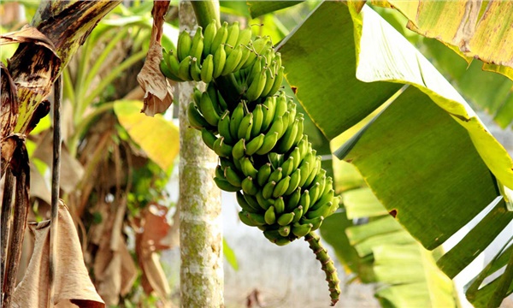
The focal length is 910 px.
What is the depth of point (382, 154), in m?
3.289
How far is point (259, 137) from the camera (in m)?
2.577
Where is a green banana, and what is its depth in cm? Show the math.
Position in the image: (236, 119)
Endpoints: (232, 136), (240, 103)
Size in the image = √((240 - 232)² + (136 - 103)²) = 34 px
Physical size ≈ 9.9 cm
Depth = focal length × physical size / size in the image = 910 × 9.9 / 34 = 265.0 cm
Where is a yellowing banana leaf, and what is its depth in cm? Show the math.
Position in the image: (149, 133)
Endpoints: (115, 101), (174, 157)
Size in the image = √((174 - 115)² + (157 - 101)²) = 81 px
Physical size ≈ 41.4 cm
Depth = focal length × physical size / size in the image = 910 × 41.4 / 81 = 465.1 cm
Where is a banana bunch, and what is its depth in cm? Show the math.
Position in the image: (227, 60)
Endpoints: (164, 51), (283, 70)
Size in the image = √((283 - 164)² + (70 - 51)²) = 121 px
Physical size ≈ 34.8 cm
Depth = focal length × physical size / size in the image = 910 × 34.8 / 121 = 261.7 cm
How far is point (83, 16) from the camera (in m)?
2.498
